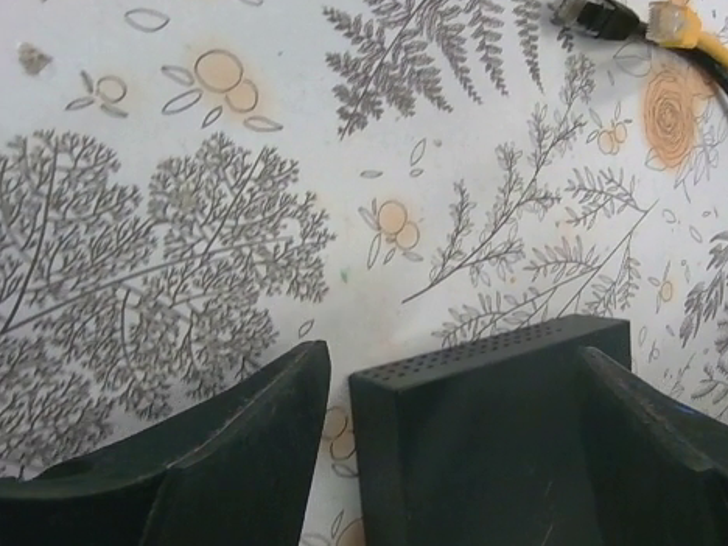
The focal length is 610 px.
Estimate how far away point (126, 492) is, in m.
0.061
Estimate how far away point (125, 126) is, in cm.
13.3
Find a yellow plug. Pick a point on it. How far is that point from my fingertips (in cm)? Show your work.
Where the fingertips would meet: at (448, 357), depth ≈ 14.9 cm
Yellow plug: at (675, 25), depth ≈ 25.3 cm
Forward = object depth - fingertip depth = 25.3 - 14.9 = 10.4 cm
Right of the fingertips ≈ 9.4 cm
Down from the fingertips ≈ -12.6 cm
Distance = √(forward² + right² + down²) = √(10.4² + 9.4² + (-12.6)²) = 18.8 cm
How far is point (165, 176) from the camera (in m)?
0.139
